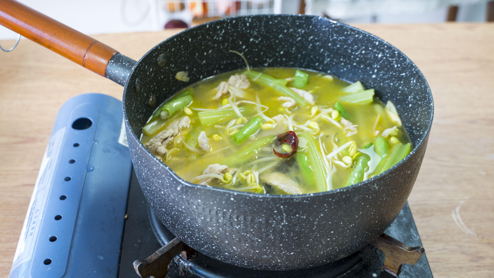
[request] Now determine: the soup in pan @ (x=275, y=133) or the pan rim @ (x=287, y=197), which is farther from the camera? Answer in a sentence.
[reply] Of the soup in pan @ (x=275, y=133) and the pan rim @ (x=287, y=197), the more remote from the camera is the soup in pan.
[request] Which of these is bigger in the real scene: the pan rim @ (x=287, y=197) or the soup in pan @ (x=275, y=133)? Answer in a sentence.
[reply] Between the pan rim @ (x=287, y=197) and the soup in pan @ (x=275, y=133), the physically larger object is the soup in pan.
[request] What is the distance between the soup in pan @ (x=275, y=133) and the pan rim @ (x=287, y=197), measured point to point (centimeters)? Answer in a sentence.
[reply] distance from the soup in pan @ (x=275, y=133) to the pan rim @ (x=287, y=197) is roughly 13.8 centimetres
